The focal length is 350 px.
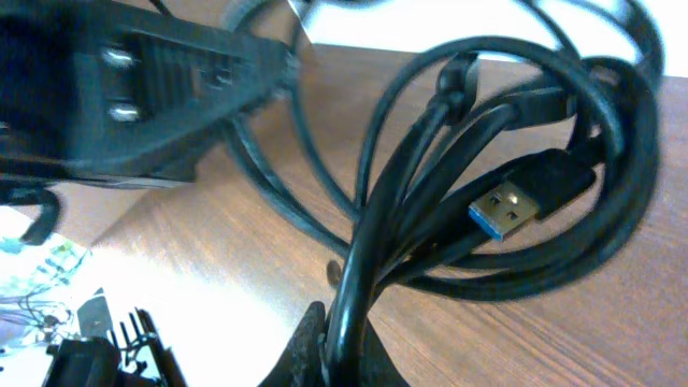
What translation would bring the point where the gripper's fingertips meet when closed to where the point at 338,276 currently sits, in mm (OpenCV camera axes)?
(-4, 82, 393)

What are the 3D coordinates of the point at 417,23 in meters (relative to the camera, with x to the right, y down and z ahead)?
(0.156, -0.346, 0.707)

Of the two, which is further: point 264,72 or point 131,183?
point 131,183

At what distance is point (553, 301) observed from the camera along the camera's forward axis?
0.358m

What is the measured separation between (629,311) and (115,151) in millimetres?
426

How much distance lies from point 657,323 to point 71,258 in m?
2.628

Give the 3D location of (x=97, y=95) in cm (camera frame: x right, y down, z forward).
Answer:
(-9.0, -3.6, 12.8)

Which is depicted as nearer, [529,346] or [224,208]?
[529,346]

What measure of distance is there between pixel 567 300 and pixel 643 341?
2.49 inches

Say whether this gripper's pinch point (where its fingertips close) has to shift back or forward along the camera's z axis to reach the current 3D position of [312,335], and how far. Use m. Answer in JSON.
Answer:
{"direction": "back", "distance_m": 0.021}

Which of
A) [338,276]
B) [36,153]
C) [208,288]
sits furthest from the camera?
[208,288]

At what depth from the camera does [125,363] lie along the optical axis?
515 millimetres

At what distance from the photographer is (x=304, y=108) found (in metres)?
0.822

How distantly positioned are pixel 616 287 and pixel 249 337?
44.1cm

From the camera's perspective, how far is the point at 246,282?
556 millimetres

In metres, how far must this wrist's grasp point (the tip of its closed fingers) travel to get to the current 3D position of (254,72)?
0.095

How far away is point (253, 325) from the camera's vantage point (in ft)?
1.635

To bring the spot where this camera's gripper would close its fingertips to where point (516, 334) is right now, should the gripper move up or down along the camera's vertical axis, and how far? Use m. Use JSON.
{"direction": "down", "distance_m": 0.110}

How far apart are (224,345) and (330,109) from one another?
51.1 centimetres

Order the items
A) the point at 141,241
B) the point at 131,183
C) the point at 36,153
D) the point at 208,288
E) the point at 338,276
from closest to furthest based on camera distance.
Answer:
the point at 36,153
the point at 131,183
the point at 338,276
the point at 208,288
the point at 141,241

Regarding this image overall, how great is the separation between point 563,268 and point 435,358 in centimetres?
30.7

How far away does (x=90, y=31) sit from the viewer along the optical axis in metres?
0.126

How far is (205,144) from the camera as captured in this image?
0.495 feet

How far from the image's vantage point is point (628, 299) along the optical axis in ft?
1.088

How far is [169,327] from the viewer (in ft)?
1.857

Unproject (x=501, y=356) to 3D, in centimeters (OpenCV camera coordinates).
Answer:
(16.1, 16.4, 34.7)

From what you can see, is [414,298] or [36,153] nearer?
[36,153]
